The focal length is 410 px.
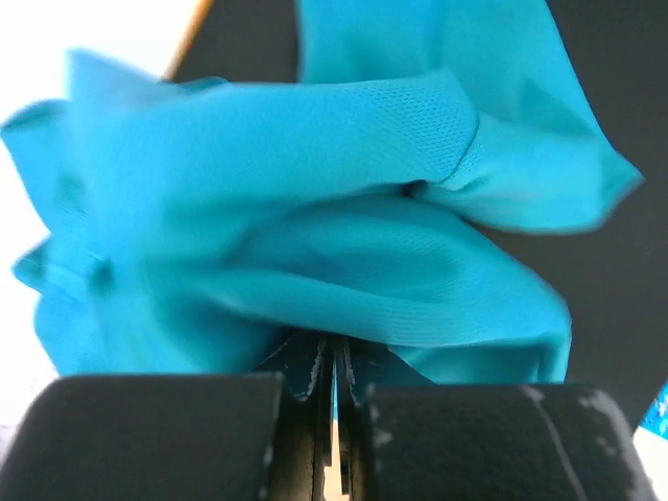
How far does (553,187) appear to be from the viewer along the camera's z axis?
0.527ft

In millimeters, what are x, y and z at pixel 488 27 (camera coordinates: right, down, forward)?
(65, -99, 178)

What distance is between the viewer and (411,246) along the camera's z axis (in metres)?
0.130

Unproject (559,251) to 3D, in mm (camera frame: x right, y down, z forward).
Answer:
(119, -1, 219)

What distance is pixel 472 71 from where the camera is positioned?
0.178m

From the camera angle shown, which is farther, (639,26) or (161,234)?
(639,26)

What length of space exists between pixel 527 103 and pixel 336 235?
4.70 inches

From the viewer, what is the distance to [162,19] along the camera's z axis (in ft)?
0.670

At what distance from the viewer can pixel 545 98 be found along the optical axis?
0.606 ft

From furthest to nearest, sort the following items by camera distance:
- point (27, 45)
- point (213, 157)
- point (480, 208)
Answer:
point (27, 45) → point (480, 208) → point (213, 157)

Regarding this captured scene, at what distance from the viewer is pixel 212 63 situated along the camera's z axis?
0.191m

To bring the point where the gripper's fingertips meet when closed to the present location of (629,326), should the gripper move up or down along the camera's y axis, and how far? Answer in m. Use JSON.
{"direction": "down", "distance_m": 0.023}

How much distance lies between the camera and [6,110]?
0.212m

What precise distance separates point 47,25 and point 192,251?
0.564 ft

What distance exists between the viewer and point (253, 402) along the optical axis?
0.033 meters

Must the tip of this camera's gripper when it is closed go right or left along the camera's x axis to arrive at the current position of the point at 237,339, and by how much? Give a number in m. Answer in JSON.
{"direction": "left", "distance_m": 0.029}

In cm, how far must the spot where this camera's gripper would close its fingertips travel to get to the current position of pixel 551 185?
9.6

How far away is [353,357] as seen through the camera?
0.089 meters

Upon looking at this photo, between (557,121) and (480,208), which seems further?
(557,121)

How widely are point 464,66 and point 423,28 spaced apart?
0.024 meters

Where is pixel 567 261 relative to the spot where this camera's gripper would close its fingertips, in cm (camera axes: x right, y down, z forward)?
(12.5, -1.4, 7.1)

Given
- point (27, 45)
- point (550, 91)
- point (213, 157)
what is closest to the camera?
point (213, 157)

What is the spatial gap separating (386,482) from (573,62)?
23.6 centimetres

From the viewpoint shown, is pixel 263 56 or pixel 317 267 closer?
pixel 317 267

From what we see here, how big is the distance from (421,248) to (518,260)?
111mm

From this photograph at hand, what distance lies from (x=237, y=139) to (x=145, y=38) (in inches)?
5.27

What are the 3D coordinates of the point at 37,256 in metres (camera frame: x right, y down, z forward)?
(-0.146, 0.002, 0.195)
